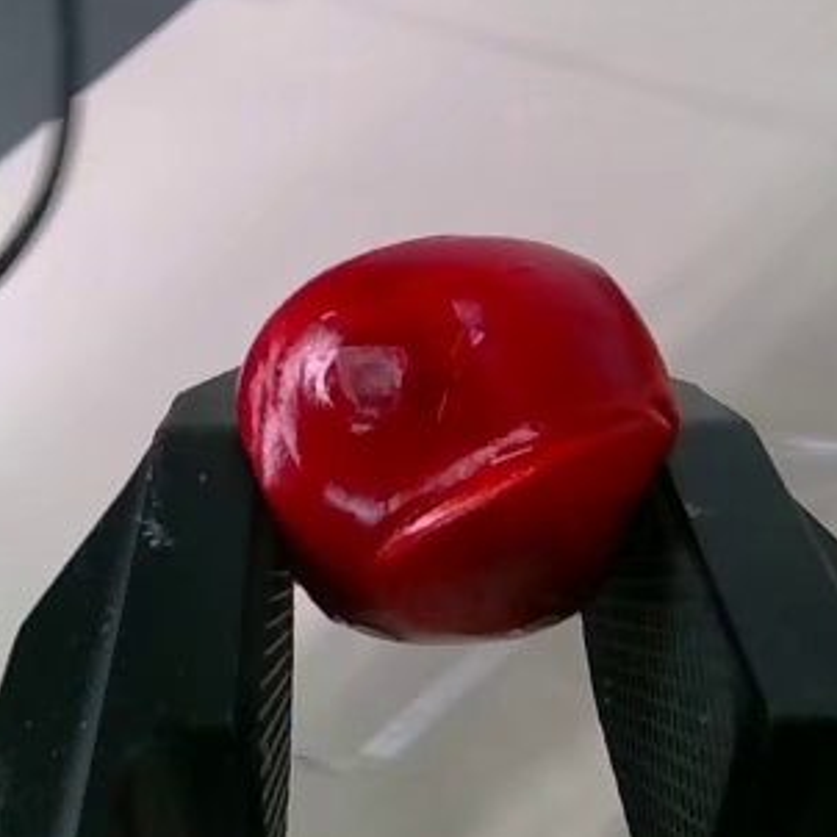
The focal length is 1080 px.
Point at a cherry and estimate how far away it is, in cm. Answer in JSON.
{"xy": [453, 433], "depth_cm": 6.7}
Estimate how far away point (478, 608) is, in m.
0.070
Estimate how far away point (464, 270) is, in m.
0.073
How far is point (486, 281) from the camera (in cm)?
7.2
